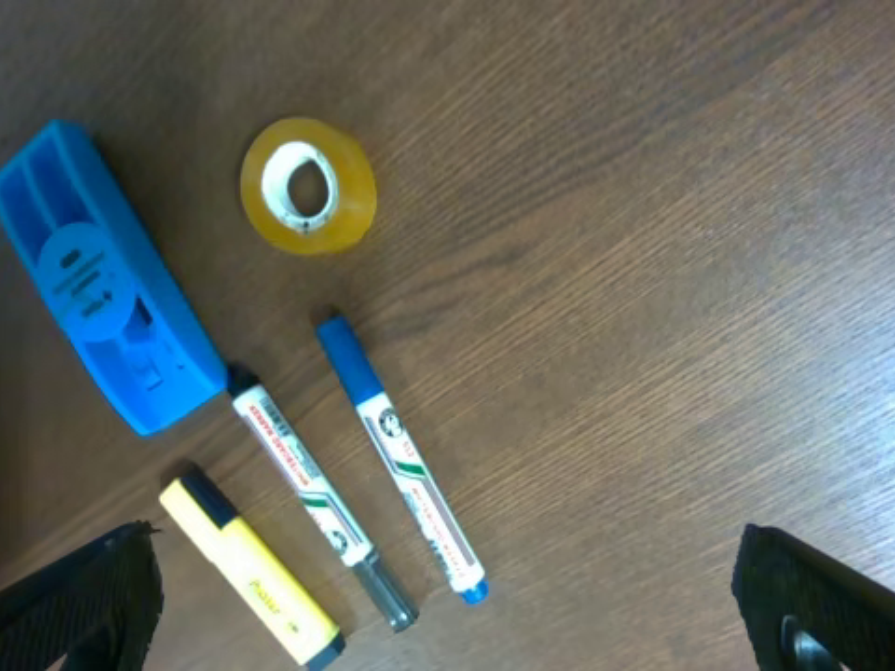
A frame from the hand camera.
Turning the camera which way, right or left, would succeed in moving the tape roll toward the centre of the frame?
Left.

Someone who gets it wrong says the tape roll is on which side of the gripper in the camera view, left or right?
Right.

